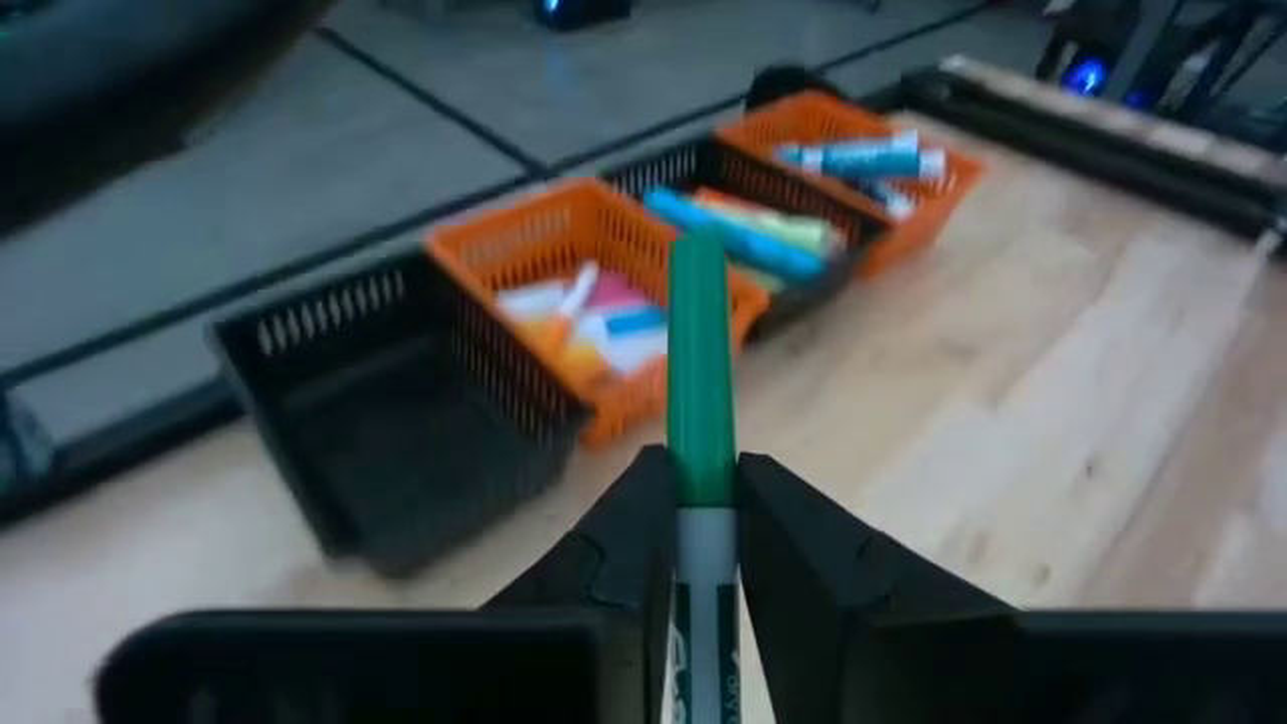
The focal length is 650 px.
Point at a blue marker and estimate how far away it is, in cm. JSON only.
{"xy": [753, 248], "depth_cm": 38.3}
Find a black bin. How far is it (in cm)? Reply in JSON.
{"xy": [417, 421], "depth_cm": 32.4}
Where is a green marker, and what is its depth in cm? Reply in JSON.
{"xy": [698, 375], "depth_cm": 10.6}
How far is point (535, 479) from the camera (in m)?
0.277
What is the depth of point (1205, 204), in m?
0.504
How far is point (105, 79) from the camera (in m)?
0.119
